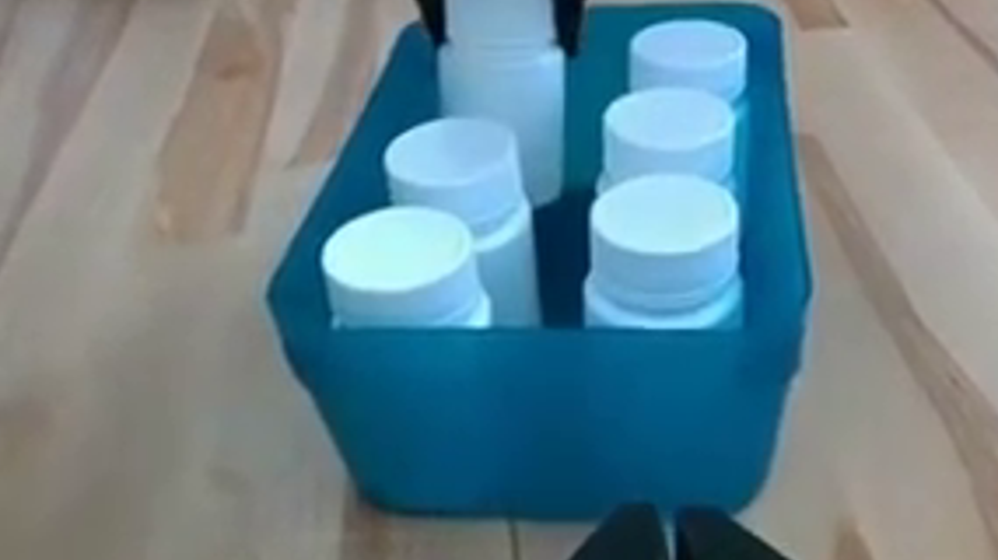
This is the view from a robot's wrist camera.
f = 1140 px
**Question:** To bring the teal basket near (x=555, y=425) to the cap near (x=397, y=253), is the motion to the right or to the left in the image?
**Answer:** left

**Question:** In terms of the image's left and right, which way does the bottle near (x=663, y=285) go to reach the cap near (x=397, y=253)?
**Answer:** left

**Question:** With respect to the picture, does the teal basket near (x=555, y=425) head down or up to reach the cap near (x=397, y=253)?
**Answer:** up

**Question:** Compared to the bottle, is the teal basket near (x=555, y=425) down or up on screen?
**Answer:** down

